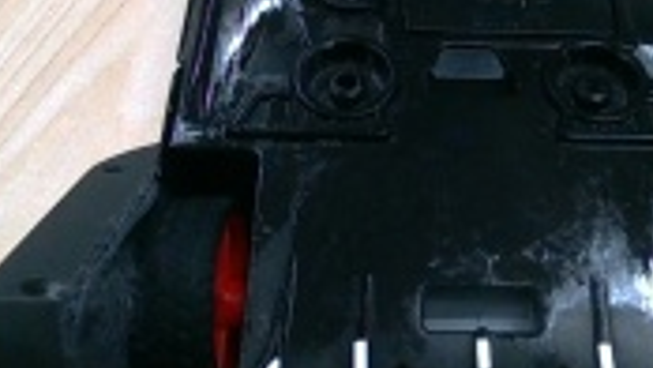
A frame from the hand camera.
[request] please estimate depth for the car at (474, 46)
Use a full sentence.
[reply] From the viewpoint of this photo, the car at (474, 46) is 8 centimetres away.
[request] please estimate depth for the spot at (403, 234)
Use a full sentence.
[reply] From the viewpoint of this photo, the spot at (403, 234) is 7 centimetres away.
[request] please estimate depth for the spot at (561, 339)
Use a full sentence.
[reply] From the viewpoint of this photo, the spot at (561, 339) is 7 centimetres away.
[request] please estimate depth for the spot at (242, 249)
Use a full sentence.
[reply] From the viewpoint of this photo, the spot at (242, 249) is 8 centimetres away.
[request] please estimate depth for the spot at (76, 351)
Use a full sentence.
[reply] From the viewpoint of this photo, the spot at (76, 351) is 7 centimetres away.
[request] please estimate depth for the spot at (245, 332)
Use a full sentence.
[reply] From the viewpoint of this photo, the spot at (245, 332) is 7 centimetres away.
